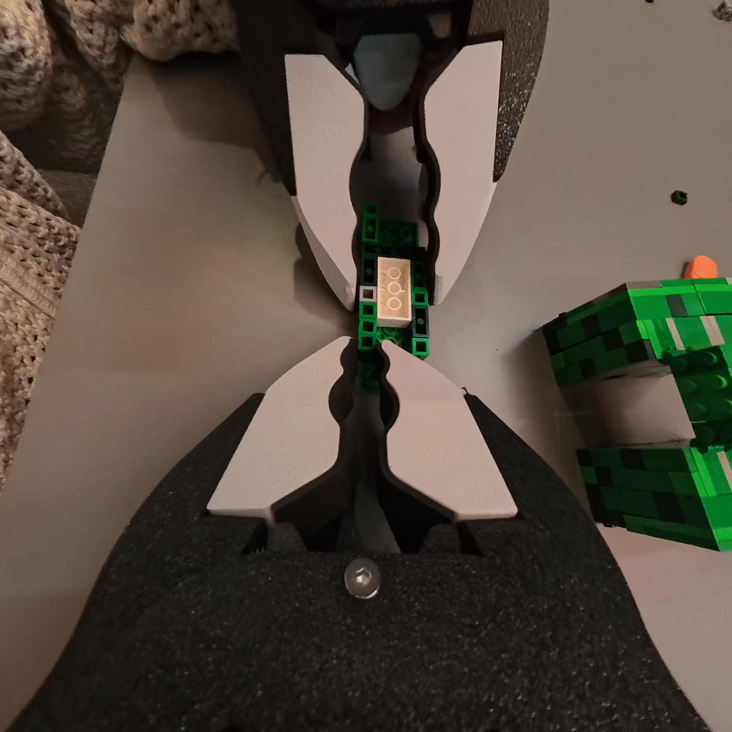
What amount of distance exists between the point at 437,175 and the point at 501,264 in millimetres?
78

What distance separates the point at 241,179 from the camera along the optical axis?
0.171 meters

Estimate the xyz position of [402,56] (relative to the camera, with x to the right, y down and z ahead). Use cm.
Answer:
(1.4, -12.0, 11.9)

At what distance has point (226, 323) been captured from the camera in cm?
14.8

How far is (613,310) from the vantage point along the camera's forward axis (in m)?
0.128

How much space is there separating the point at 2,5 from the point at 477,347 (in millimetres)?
286

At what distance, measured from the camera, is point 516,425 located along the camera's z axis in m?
0.152

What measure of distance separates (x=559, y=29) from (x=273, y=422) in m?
0.371

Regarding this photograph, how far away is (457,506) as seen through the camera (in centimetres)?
6.4

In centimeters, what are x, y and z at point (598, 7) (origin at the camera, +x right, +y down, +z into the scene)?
(19.5, -30.1, 25.8)

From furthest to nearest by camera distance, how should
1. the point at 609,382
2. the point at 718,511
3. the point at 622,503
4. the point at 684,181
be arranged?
the point at 684,181
the point at 609,382
the point at 622,503
the point at 718,511

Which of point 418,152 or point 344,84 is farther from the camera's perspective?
point 418,152

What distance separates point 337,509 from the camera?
0.249 ft

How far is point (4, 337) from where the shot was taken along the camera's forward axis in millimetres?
157

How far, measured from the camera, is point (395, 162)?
7.41 inches

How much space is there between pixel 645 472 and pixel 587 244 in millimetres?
138

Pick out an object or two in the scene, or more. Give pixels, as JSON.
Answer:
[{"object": "knitted beige cloth", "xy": [31, 198]}]

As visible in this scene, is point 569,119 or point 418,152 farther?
point 569,119
